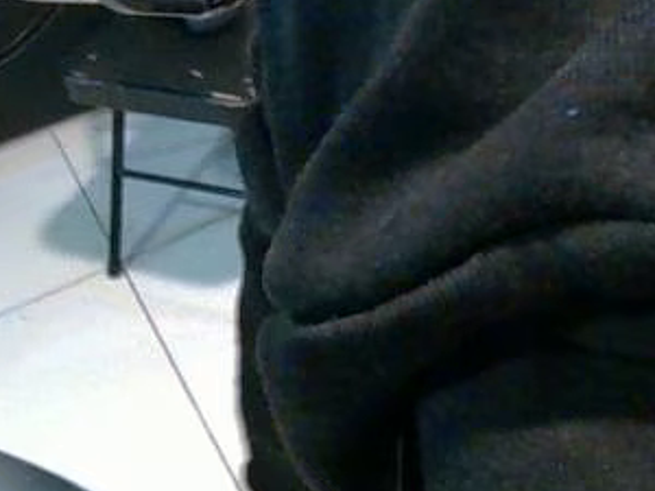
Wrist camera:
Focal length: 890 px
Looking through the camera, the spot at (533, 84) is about 8.3 centimeters away.
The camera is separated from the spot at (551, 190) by 7.2 centimeters.
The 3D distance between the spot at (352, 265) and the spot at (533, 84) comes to 2.4 centimeters.
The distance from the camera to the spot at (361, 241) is 8.4 centimeters.
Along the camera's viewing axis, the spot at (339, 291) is 8.3 centimeters out.
